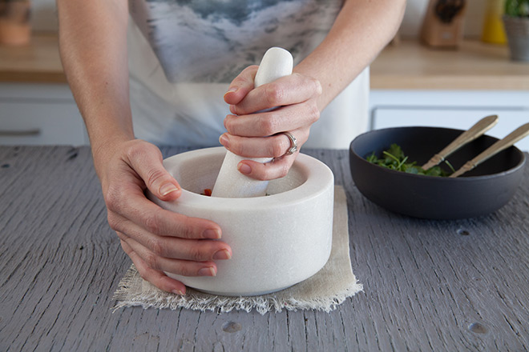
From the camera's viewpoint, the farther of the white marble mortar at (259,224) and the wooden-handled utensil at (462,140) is the wooden-handled utensil.
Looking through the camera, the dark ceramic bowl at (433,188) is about 89.6 cm away.
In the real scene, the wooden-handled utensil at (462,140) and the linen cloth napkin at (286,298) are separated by 35.2 cm, point to point.
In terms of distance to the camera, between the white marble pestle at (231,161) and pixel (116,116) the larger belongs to pixel (116,116).
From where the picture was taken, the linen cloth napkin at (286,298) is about 78.9 cm away.
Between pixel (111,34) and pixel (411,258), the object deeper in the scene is pixel (111,34).
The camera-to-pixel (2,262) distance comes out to 84.7 cm.
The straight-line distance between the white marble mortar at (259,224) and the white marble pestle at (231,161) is 9.6 cm.
